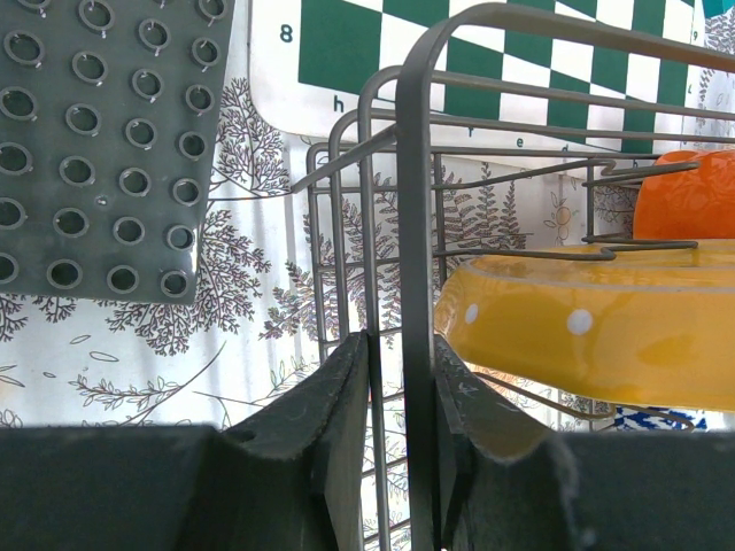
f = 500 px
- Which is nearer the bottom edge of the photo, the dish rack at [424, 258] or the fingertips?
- The fingertips.
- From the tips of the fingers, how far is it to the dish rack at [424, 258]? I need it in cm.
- 5.3 cm.
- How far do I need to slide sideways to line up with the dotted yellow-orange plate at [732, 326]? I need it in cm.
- Right: 7.6 cm.
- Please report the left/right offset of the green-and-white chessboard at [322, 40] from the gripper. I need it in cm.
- Left: 3.2 cm.
